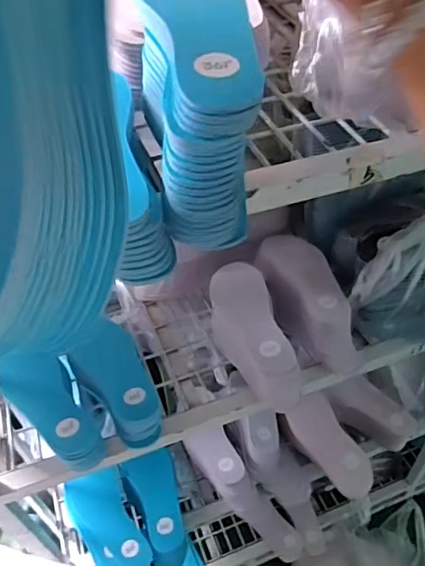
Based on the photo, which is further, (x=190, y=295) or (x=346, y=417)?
(x=346, y=417)

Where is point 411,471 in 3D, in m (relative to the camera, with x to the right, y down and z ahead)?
(0.487, 0.460, 1.197)

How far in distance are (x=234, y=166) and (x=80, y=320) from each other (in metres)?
0.156

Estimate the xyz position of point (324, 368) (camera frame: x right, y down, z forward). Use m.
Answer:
(0.153, 0.116, 0.683)

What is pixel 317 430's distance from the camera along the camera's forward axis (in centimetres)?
91.2

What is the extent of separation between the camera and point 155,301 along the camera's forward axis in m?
0.855

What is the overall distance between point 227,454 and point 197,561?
0.393 metres

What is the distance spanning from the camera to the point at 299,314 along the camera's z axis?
70.5cm

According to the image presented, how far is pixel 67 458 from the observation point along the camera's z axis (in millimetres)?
604

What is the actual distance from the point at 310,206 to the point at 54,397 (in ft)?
1.458

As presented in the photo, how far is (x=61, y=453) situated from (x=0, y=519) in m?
0.114

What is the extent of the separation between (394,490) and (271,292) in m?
0.747

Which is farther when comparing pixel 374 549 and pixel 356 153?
pixel 374 549

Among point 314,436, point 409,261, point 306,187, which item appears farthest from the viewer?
point 314,436

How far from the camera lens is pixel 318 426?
0.910m

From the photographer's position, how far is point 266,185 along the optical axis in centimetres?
44.5

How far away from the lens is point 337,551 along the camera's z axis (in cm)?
112.0

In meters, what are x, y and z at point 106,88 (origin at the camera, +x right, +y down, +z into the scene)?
(-0.043, -0.080, 0.232)

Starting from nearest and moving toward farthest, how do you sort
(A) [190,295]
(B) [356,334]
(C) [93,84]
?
(C) [93,84] < (B) [356,334] < (A) [190,295]

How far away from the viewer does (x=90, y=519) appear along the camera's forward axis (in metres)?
0.850

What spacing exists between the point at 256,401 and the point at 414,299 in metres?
0.247

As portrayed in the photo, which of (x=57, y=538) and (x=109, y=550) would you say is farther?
(x=57, y=538)

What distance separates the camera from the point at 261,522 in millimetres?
1141
